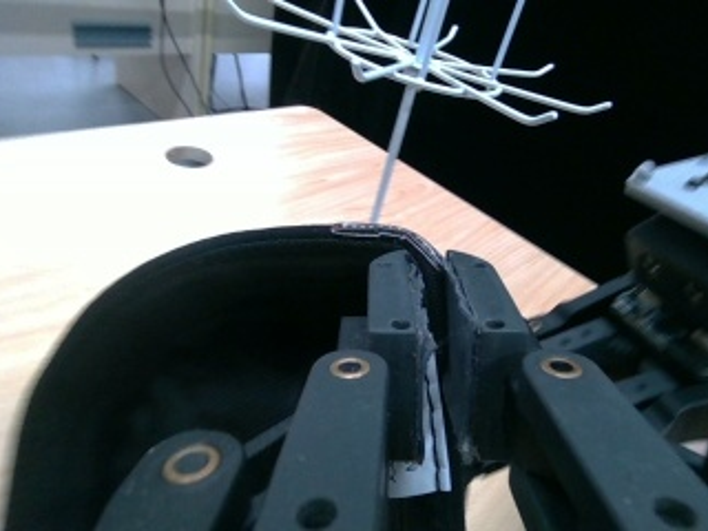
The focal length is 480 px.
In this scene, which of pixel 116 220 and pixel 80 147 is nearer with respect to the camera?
pixel 116 220

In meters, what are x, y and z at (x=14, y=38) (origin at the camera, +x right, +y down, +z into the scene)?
(-0.828, -0.555, 1.210)

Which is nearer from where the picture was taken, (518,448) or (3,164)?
(518,448)

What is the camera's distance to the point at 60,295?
1.116 feet

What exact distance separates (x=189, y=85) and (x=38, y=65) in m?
0.749

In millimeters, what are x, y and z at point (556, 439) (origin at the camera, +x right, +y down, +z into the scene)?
(26, 22, 60)

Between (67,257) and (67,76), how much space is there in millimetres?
1859

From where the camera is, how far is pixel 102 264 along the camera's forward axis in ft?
1.219

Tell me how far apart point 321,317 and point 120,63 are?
2.047 metres

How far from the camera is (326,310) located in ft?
0.560

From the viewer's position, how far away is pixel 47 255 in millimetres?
367

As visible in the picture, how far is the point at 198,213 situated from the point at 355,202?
165 mm

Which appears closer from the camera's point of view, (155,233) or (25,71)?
(155,233)

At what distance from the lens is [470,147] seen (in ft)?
3.809

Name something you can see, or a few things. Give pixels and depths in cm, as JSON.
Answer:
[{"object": "cap", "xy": [242, 366], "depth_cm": 17.6}]

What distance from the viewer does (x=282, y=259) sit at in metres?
0.163

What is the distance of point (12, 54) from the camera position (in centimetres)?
122.9

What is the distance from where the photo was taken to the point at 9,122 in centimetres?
151.0
